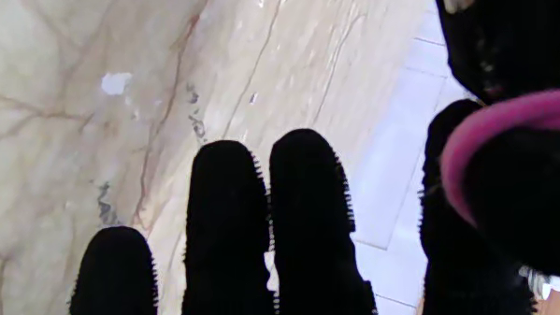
Q1. Compared with point x=238, y=301, is point x=35, y=263 farther from the camera? Yes or no?
A1. yes

Q2. How far do you reckon point x=84, y=63 is from point x=200, y=55 (centimetres)? Tell me briefly.
A2. approx 6.0 cm

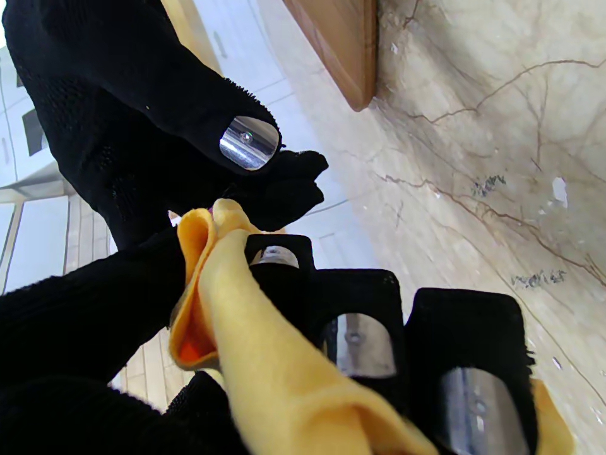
Q3. Compared with point x=198, y=92, is point x=587, y=354 farther from the camera? Yes or no?
A3. yes

Q4. How far do you reckon point x=198, y=92 is from point x=587, y=354 (centimetres)? Tell me briefly.
A4. approx 19.9 cm

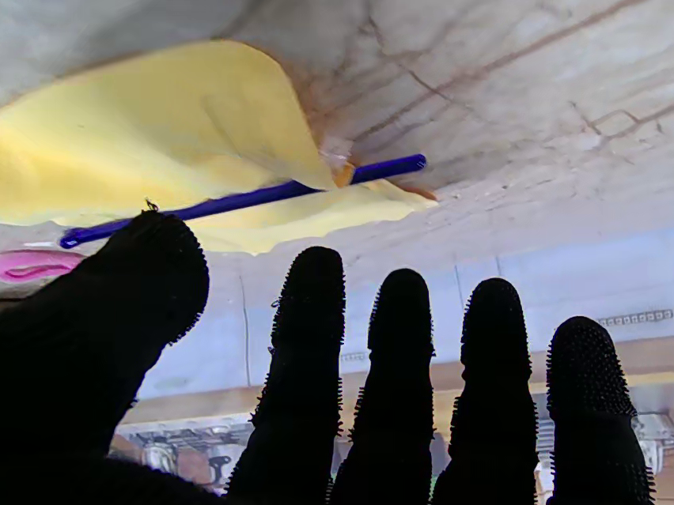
Q5. Compared with point x=391, y=136, is point x=325, y=70 farther from the camera? Yes or no?
A5. no

Q6. How far do you reckon point x=325, y=70 is from point x=280, y=258 (centimetres)? Tell me briefly.
A6. approx 23.4 cm

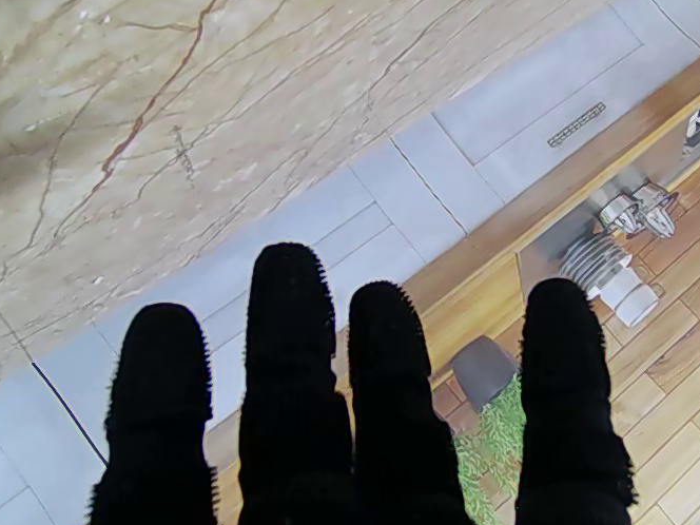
Q7. Compared with point x=113, y=63, is point x=17, y=412 farther from the camera? Yes or no?
A7. yes

Q8. How far do you reckon point x=213, y=0 is from point x=113, y=63 (centimetres)? Tell me briefly.
A8. approx 4.1 cm

